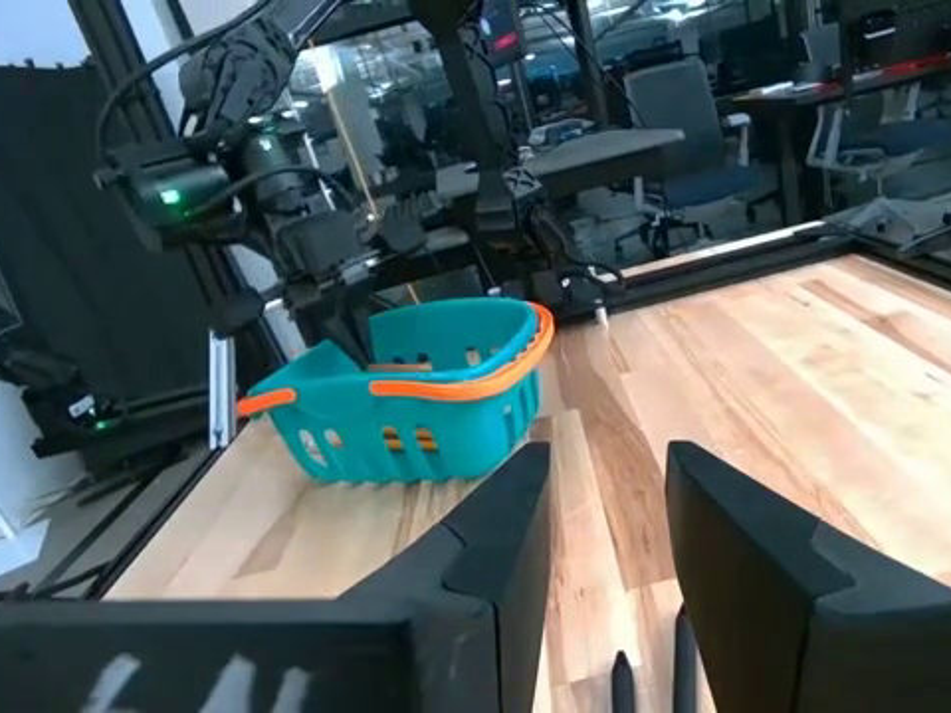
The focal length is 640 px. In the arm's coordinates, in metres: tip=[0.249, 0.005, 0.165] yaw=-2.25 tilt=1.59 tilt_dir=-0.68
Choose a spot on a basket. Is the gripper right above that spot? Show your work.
Basket: pixel (417, 418)
Where the gripper would land: below the image
Gap right in the image ≈ -0.139 m
Gap up in the image ≈ 0.328 m
Image right, in the arm's axes = (cos(yaw), sin(yaw)) = (cos(-2.25), sin(-2.25)) = (-0.628, -0.778)
Image up, in the arm's axes = (-sin(yaw), cos(yaw)) = (0.778, -0.628)
Move = gap right · image right + gap up · image up = -0.139 · (-0.628, -0.778) + 0.328 · (0.778, -0.628) = (0.342, -0.098) m
Goal = tip + move = (0.249, 0.005) + (0.342, -0.098) = (0.591, -0.093) m
Distance to move = √(0.342² + (-0.098)²) = 0.356 m
Lined up (within 0.02 m)? 0.356 ≥ 0.02, so no
